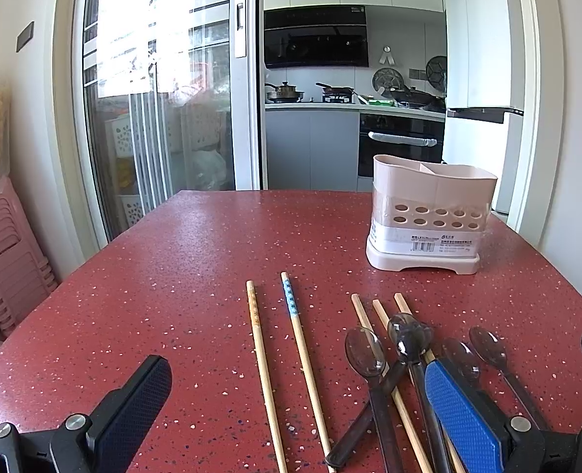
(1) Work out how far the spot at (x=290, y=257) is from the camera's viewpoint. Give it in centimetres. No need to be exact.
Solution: 40 cm.
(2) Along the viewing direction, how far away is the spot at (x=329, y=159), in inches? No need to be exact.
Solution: 82 in.
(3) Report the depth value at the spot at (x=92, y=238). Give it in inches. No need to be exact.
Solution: 40 in.
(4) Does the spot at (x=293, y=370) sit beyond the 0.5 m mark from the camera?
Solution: No.
